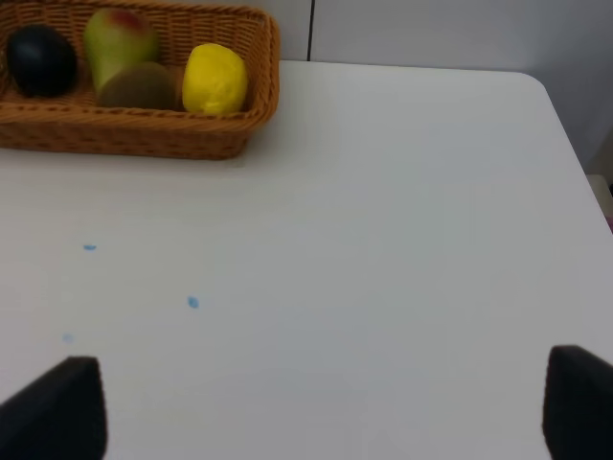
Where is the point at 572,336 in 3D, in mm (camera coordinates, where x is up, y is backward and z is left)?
(-79, -447, -205)

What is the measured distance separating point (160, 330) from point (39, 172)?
0.21 m

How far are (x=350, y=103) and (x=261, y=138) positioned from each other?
11.5 centimetres

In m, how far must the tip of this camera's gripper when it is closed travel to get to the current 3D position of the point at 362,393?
0.30

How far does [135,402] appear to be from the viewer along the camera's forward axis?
1.269ft

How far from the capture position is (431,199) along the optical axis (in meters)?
0.54

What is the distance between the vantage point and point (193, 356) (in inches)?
16.22

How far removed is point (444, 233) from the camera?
509 mm

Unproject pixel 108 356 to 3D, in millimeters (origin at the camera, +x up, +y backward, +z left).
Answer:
(-86, -407, 137)

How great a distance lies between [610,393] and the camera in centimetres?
9.6

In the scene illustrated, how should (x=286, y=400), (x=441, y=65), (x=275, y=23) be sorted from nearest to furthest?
(x=286, y=400) < (x=275, y=23) < (x=441, y=65)

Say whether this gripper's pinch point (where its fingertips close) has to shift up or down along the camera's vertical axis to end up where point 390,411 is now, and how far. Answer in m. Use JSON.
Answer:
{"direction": "down", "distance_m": 0.090}

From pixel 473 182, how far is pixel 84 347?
1.221ft

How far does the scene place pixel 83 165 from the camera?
53.3 cm

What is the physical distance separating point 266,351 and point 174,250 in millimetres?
120

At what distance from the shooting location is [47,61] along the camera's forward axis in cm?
54.1

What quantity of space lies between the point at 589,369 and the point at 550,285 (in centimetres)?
40.6

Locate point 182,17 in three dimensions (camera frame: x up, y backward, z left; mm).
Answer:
(225, -605, 127)

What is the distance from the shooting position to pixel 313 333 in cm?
43.1

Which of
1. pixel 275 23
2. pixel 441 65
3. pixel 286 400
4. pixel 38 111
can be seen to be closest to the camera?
pixel 286 400

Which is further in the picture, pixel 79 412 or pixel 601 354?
pixel 601 354

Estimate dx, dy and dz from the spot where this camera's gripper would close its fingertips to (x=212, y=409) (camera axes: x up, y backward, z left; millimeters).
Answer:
(-86, -267, 66)

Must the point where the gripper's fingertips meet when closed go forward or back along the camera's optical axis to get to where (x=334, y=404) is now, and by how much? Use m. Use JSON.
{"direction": "forward", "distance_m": 0.275}

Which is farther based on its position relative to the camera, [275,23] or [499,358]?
[275,23]

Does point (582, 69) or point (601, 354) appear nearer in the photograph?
point (601, 354)

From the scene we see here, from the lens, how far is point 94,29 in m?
0.55

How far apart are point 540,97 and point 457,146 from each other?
148 mm
